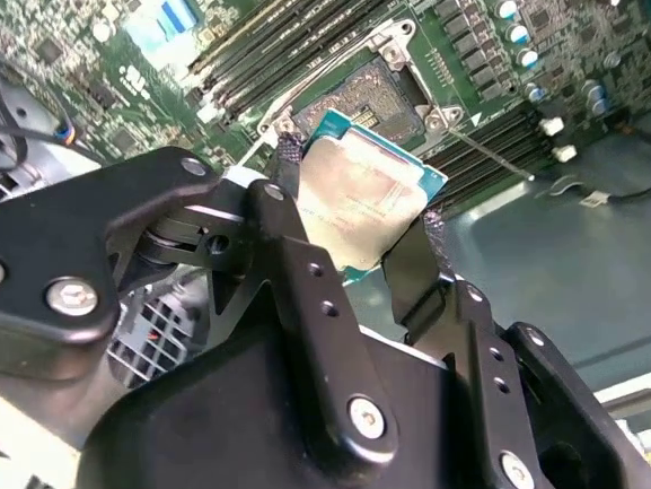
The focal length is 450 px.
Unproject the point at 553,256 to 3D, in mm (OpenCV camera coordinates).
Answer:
(116, 6, 230)

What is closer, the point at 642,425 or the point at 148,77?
the point at 642,425

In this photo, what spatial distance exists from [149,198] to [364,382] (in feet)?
0.18

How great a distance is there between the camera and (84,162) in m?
0.29

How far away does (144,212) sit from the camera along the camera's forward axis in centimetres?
8.5

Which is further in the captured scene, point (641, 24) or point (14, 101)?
point (14, 101)

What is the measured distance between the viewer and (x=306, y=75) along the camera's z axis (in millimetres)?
239

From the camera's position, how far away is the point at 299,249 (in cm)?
9.1

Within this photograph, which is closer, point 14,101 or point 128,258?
point 128,258

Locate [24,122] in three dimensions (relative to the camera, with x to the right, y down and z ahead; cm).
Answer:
(-18.8, -7.6, 27.1)

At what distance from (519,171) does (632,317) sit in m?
0.12

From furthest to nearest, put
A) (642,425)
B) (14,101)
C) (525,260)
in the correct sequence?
(14,101) > (525,260) > (642,425)

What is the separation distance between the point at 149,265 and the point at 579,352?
6.81 inches

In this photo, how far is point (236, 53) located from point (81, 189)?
0.577 ft

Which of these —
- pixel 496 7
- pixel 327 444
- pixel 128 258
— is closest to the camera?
pixel 327 444

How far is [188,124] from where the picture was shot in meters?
0.26

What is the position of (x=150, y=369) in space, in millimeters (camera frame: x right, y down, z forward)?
(-121, 87, 309)

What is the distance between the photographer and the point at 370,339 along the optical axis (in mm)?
89

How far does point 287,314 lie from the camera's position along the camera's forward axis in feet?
0.25

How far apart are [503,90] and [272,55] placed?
0.419ft

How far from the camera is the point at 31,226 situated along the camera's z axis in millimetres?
67

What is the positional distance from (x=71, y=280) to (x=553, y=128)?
24.6cm

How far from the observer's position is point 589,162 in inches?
10.11
